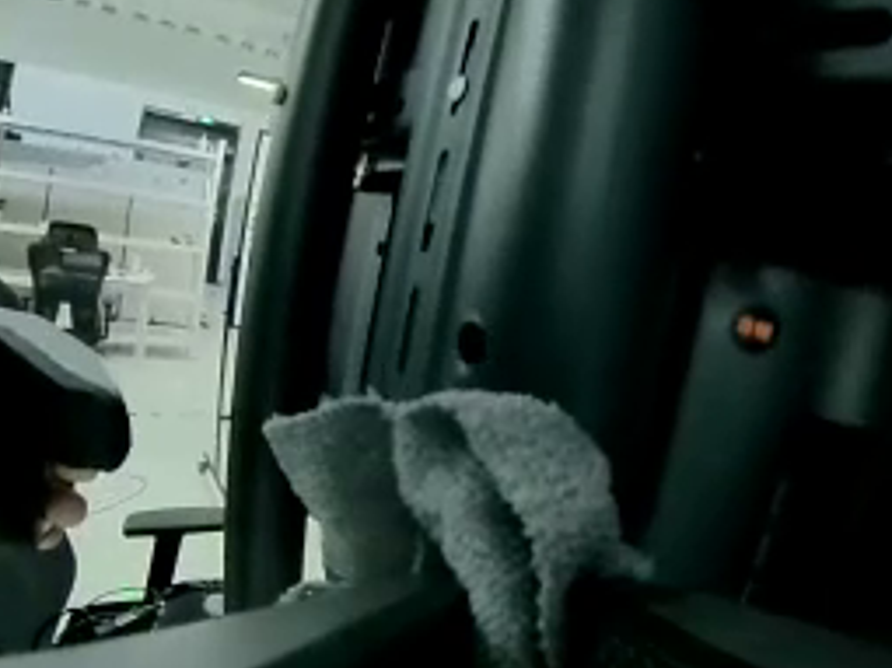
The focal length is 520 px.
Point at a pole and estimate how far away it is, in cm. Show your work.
Pixel: (320, 222)
Opposite edges: (255, 239), (341, 255)
Span in the image = √((341 - 255)² + (255 - 239)²) = 87 px
Real span ≈ 4.7 cm
Depth = focal length · real span / span in the image = 520 · 4.7 / 87 = 28.1 cm
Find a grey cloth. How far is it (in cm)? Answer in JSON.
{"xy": [466, 498], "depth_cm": 10.1}
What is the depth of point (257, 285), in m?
0.27
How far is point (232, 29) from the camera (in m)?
3.91
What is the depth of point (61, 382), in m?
0.12
